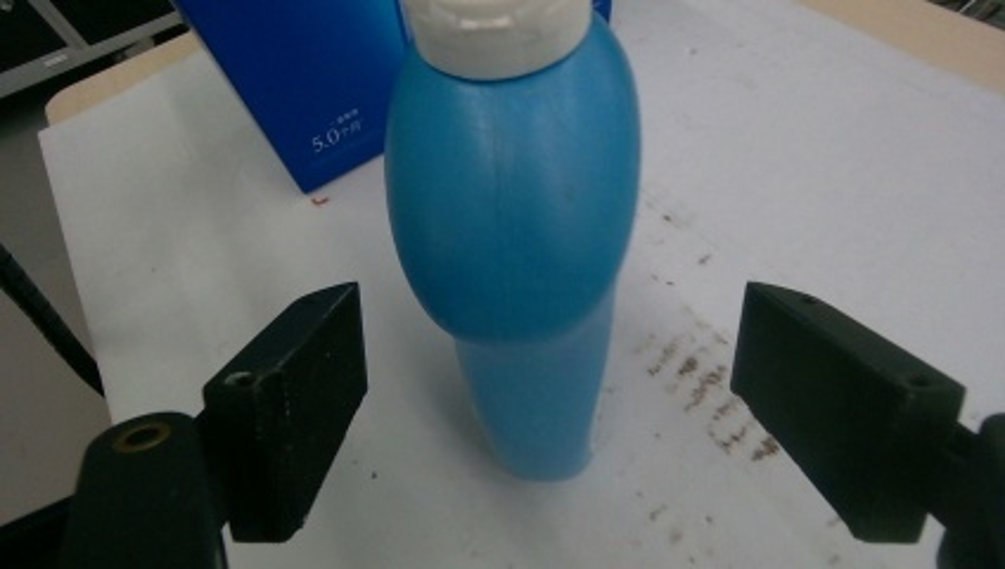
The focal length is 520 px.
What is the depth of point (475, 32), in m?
0.081
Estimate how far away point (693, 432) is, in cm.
22.0
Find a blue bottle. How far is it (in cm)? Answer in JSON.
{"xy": [510, 224], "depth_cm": 9.0}
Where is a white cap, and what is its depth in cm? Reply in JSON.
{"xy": [498, 29], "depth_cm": 8.1}
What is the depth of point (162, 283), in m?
0.299
